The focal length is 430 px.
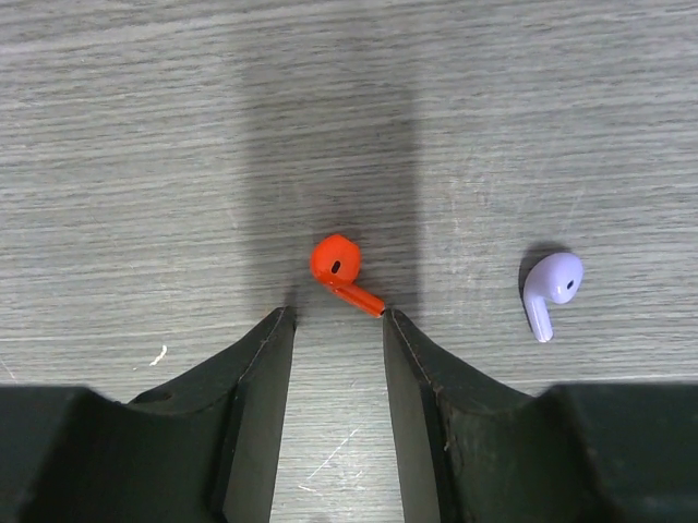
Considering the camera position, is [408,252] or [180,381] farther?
[408,252]

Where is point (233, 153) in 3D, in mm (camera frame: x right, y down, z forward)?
(-32, -34, 127)

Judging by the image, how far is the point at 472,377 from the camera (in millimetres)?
84

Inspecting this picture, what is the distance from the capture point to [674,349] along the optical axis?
150mm

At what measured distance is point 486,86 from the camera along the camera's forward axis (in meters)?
0.116

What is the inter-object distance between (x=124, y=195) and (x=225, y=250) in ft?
0.116

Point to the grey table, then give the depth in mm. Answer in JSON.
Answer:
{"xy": [131, 131], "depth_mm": 126}

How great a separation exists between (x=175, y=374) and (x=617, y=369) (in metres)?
0.166

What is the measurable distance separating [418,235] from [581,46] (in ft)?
0.218

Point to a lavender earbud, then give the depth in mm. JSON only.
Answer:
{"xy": [551, 289], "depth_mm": 131}

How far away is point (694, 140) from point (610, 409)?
4.97 inches

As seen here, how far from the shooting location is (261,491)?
0.092 metres

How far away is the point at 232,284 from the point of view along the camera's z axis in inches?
5.78

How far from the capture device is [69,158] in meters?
0.130

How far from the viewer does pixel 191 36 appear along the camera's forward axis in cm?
11.4

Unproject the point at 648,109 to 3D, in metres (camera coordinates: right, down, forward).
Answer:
(0.084, -0.043, 0.117)

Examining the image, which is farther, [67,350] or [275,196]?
[67,350]

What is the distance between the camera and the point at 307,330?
15.4 cm

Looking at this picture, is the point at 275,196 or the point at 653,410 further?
the point at 275,196
